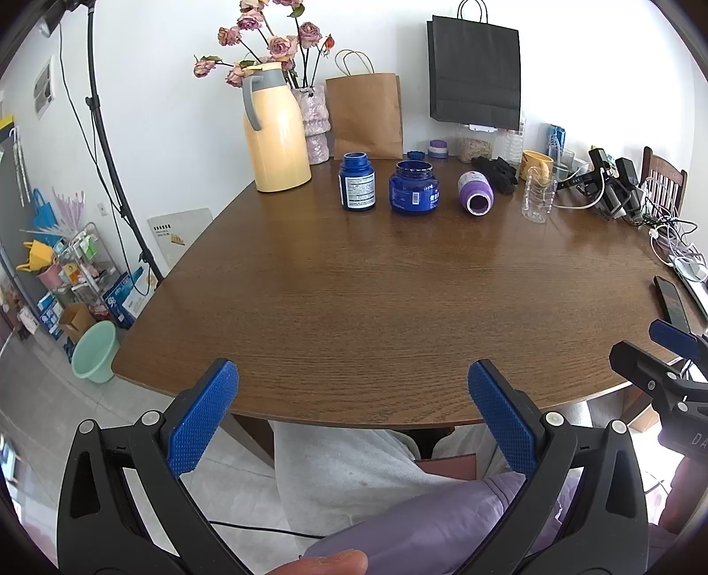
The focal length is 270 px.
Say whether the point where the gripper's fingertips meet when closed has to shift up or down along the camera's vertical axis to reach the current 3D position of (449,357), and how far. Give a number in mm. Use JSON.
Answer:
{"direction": "down", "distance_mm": 38}

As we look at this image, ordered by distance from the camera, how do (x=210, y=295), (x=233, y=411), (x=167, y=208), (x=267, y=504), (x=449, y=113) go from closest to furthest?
(x=233, y=411), (x=210, y=295), (x=449, y=113), (x=267, y=504), (x=167, y=208)

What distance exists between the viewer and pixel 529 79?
54.3cm

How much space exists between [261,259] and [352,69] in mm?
650

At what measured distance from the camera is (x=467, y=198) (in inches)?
16.44

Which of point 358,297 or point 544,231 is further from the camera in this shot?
point 544,231

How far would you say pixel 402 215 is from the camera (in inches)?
18.15

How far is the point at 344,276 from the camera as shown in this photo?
348 millimetres

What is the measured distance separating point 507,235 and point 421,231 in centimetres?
14.9

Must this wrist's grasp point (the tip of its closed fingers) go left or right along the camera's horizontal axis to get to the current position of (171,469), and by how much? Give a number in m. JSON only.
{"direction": "left", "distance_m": 0.050}

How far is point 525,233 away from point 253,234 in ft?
1.564

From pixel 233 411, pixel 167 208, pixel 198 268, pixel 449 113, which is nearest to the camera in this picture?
pixel 233 411

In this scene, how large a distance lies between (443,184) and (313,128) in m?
0.393

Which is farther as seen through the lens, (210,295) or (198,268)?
(198,268)

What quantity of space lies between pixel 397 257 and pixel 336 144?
556mm

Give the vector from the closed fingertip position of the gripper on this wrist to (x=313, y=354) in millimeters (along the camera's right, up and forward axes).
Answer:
(-38, -36, 130)

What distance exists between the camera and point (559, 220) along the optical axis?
434mm

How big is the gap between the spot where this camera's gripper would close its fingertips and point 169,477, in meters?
0.100

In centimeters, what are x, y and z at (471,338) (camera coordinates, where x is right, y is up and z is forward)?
(12.2, -5.8, 25.6)

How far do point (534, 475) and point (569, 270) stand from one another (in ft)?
1.325

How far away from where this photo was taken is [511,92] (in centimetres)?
51.8

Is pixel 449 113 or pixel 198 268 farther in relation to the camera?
pixel 449 113

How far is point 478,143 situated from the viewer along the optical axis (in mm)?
659

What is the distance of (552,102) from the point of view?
56.8cm

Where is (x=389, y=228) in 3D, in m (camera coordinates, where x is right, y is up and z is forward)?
(0.061, 0.087, 0.430)

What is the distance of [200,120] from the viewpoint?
75.1 centimetres

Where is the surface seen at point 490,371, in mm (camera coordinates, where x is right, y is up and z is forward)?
(56, -36, 95)
